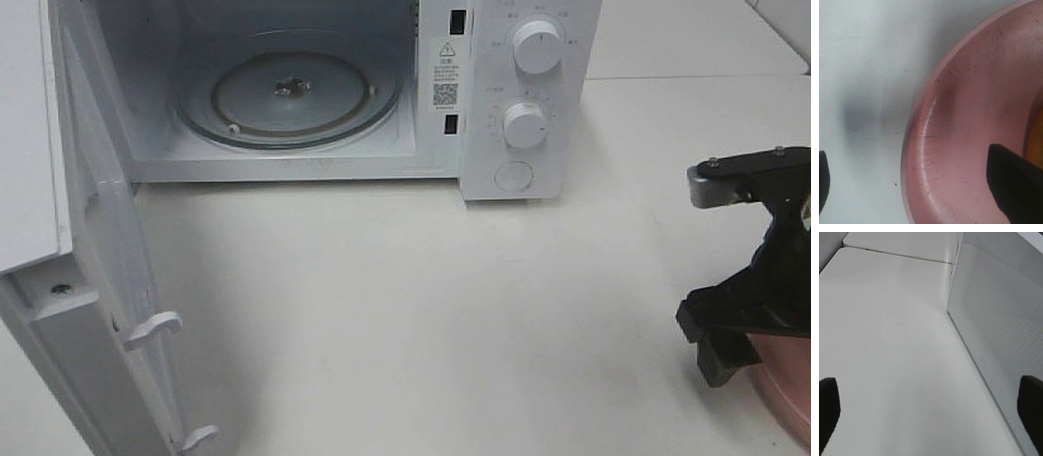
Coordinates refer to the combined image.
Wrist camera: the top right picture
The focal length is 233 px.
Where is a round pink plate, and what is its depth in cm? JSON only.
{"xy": [963, 140], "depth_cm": 16.2}
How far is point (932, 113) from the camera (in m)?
0.155
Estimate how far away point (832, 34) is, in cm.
14.3
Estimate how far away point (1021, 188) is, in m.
0.090
